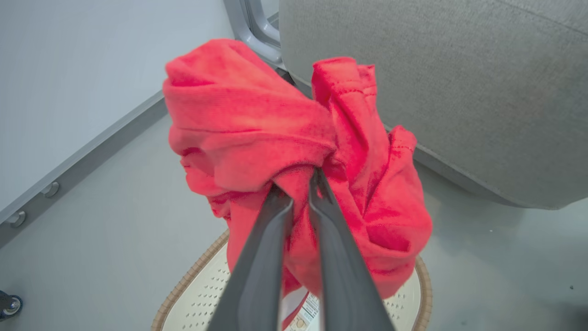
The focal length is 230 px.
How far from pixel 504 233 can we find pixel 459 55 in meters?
0.366

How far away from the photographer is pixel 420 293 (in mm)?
247

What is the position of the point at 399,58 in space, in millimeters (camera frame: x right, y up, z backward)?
(140, 133, -296)

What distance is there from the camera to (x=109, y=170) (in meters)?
0.520

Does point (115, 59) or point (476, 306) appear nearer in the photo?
point (476, 306)

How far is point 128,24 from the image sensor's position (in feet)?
1.358

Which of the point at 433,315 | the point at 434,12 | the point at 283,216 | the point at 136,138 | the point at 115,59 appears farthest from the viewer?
the point at 136,138

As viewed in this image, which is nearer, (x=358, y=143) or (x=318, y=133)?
(x=318, y=133)

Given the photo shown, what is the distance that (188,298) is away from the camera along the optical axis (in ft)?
0.898

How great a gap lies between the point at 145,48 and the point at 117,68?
69 mm

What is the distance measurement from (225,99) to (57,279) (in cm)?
60.0

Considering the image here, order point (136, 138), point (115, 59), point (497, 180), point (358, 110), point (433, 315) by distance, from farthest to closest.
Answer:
point (136, 138), point (115, 59), point (433, 315), point (497, 180), point (358, 110)

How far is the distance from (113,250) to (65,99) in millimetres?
300

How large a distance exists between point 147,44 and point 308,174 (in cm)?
54.4

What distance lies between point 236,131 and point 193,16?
0.566 meters

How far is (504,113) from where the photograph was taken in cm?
25.2

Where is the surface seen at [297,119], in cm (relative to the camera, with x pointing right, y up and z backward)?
(0.2, 1.5, -8.5)

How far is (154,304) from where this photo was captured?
38.1 centimetres

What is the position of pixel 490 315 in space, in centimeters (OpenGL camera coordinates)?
(32.3, -25.8, -34.8)

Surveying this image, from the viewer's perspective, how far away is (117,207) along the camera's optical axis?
1.552 feet

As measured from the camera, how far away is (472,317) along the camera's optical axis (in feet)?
1.146

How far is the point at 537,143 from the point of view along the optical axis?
0.247 meters

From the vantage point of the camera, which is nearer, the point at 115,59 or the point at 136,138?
the point at 115,59
